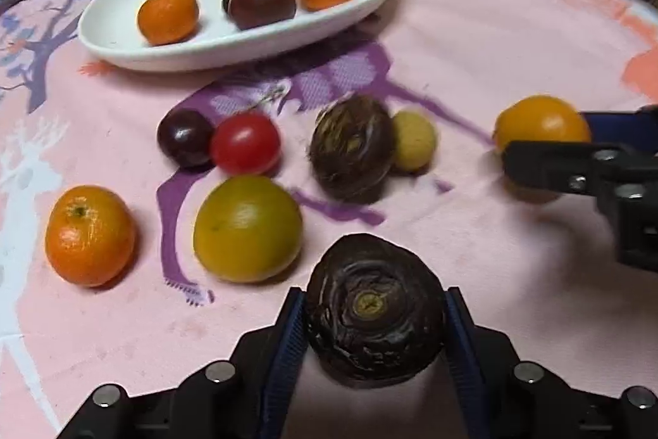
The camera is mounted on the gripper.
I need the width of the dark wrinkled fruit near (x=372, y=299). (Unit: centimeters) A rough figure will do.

It's about 4 centimeters across.

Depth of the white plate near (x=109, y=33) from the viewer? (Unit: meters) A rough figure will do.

Looks like 0.22 meters.

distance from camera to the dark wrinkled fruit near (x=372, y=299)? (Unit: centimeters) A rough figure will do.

About 10 centimeters from the camera.

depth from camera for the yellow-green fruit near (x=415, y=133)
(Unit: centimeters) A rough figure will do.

16 centimeters, roughly.

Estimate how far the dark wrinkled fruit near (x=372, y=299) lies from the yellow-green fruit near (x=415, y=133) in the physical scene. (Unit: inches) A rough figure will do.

Looks like 3 inches.

